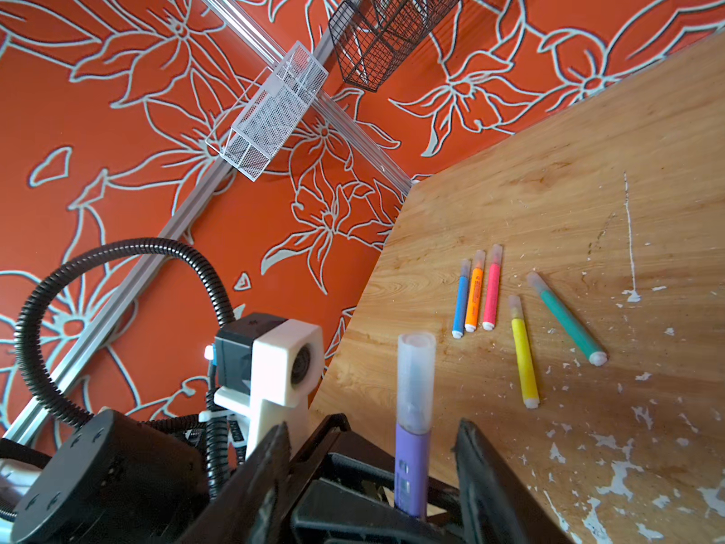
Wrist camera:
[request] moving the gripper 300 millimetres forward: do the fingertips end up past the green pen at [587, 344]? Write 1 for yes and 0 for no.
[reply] 1
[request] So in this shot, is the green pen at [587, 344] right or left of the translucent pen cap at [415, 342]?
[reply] Right.
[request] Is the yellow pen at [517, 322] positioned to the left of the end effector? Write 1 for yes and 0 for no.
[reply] 0
